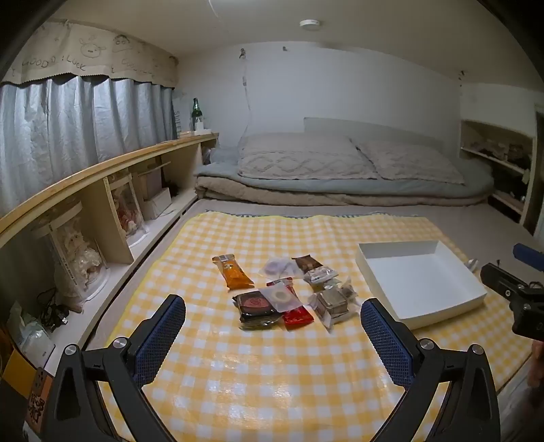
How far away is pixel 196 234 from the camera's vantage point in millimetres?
622

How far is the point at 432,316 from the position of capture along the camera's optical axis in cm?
31.1

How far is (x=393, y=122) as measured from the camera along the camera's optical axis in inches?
43.70

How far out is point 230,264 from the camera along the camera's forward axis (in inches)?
19.90

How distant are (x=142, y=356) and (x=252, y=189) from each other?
92.3 cm

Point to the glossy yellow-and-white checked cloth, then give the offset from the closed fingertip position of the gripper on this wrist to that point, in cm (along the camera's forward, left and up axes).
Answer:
[238, 374], offset (15.3, 4.8, -17.6)

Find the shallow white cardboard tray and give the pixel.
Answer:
(476, 299)

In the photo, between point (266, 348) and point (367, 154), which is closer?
point (266, 348)

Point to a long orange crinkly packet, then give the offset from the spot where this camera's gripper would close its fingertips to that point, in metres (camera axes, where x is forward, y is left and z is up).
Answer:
(233,272), offset (0.346, 0.081, -0.043)

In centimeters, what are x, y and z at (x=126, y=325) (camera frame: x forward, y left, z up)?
(32.1, 27.4, -16.8)

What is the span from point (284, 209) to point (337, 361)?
69.6 centimetres

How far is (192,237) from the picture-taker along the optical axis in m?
0.606

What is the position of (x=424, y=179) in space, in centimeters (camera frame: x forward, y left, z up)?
(90.8, -83.2, 31.6)

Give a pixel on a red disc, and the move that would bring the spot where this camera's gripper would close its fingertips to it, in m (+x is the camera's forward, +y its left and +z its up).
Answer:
(256, 304), offset (0.256, 0.025, -0.087)

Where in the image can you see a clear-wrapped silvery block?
(332, 303)

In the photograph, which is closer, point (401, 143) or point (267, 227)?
point (267, 227)

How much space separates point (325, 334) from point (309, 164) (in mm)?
836

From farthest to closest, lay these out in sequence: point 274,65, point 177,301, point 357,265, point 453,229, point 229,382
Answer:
point 274,65
point 453,229
point 357,265
point 229,382
point 177,301

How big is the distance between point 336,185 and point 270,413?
0.912m

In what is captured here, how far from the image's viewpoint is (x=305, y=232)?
683mm

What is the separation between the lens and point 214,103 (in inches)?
44.77

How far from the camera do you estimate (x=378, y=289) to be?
1.290 ft
